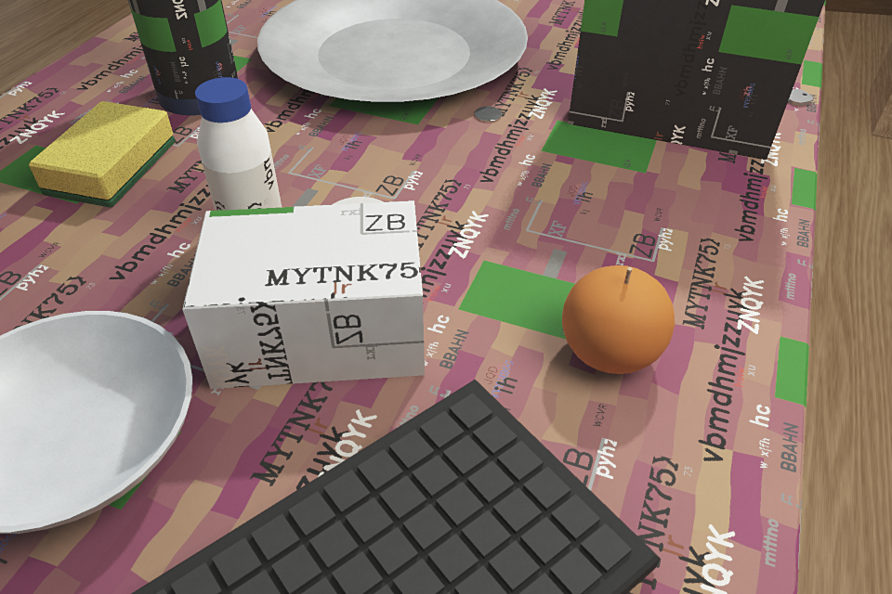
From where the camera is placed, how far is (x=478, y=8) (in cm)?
73.2

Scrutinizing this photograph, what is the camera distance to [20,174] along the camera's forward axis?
557 millimetres

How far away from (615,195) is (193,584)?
0.380 meters

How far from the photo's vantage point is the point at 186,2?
0.556 metres

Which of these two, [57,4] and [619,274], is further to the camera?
[57,4]

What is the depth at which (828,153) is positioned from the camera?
7.355ft

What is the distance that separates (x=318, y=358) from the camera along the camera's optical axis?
1.317 ft

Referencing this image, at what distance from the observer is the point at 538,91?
64.9cm

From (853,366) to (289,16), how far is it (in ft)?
4.834

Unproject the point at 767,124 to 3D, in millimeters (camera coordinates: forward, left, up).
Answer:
(554, -242, 130)

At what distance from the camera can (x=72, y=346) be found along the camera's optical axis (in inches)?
16.20

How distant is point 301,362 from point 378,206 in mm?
99

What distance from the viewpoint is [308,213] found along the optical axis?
0.421 meters

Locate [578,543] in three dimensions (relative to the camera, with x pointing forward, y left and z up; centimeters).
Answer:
(33.3, -6.0, -11.1)

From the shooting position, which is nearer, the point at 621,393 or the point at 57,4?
the point at 621,393

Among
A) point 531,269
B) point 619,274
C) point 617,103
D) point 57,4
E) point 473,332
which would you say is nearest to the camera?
point 619,274

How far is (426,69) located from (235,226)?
323 millimetres
